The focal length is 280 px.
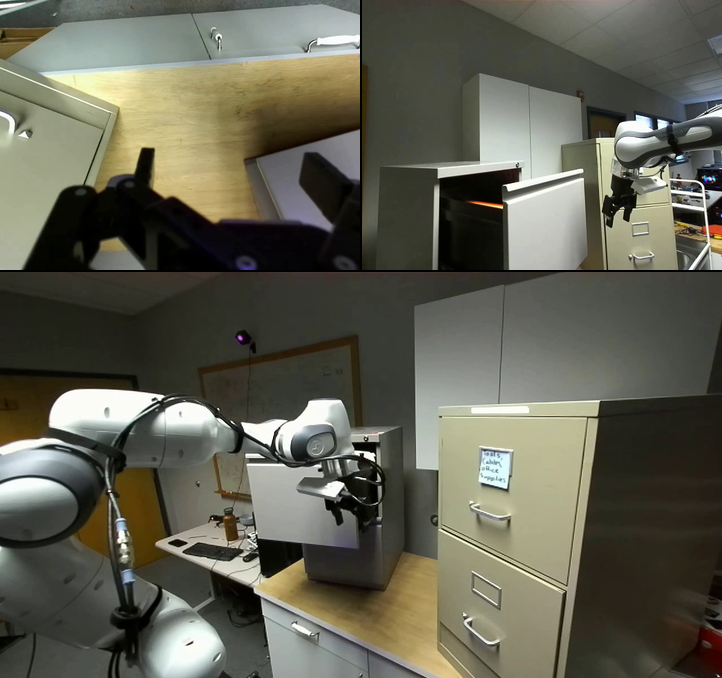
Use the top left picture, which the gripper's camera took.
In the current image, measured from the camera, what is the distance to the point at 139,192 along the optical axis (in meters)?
0.109

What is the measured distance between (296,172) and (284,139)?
471mm

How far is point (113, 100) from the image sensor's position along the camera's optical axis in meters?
0.640

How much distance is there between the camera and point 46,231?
8.5cm

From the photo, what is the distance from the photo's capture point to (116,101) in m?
0.640

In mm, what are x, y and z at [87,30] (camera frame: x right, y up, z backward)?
(-308, 345, -902)

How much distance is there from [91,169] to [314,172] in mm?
370

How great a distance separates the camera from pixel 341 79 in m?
0.636

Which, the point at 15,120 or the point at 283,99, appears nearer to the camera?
the point at 15,120

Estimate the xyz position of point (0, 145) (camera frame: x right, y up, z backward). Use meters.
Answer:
(-0.264, -0.015, -0.396)

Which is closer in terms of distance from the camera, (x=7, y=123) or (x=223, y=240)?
(x=223, y=240)

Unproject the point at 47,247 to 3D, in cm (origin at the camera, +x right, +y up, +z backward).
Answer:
(-3.9, -3.3, -7.9)

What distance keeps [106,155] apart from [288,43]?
0.566m

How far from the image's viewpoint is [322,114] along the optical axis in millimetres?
683

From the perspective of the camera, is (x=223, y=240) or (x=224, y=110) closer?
(x=223, y=240)

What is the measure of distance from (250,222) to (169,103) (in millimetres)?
562

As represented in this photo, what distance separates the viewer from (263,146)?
2.381 ft

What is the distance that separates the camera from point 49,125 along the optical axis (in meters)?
0.478

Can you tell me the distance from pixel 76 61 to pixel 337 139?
0.597 m

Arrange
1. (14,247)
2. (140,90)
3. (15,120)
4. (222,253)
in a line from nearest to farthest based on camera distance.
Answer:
(222,253) < (14,247) < (15,120) < (140,90)

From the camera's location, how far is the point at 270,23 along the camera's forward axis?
906 millimetres

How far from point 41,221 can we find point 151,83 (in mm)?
380

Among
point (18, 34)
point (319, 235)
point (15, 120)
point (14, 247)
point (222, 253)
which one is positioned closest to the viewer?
point (222, 253)
